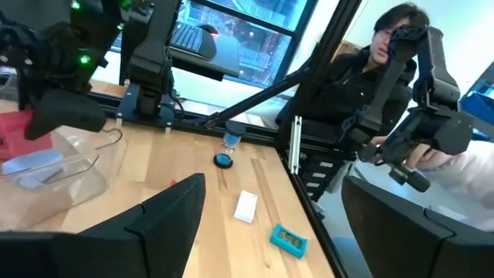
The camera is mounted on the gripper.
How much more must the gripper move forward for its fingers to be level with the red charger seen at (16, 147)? approx. 0.22 m
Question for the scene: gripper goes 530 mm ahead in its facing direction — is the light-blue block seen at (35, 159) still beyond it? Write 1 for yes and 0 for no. 0
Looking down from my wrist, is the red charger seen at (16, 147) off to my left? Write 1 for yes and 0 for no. 1
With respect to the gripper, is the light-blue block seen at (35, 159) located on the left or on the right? left
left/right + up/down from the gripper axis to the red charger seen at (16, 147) left: 0.33 m; down: 0.07 m
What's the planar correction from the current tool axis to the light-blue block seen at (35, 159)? left: 0.33 m; down: 0.10 m
